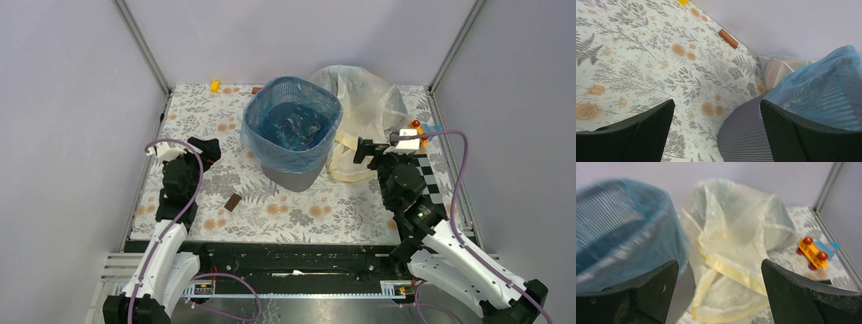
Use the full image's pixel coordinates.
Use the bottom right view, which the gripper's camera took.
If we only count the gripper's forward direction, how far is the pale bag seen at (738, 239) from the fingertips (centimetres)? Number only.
22
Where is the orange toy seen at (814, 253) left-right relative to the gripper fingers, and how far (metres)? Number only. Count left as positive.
-0.28
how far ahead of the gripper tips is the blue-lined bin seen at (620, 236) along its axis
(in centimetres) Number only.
19
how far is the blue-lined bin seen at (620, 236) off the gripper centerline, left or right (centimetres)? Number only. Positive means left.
28
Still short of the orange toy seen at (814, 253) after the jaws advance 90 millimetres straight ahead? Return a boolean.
true
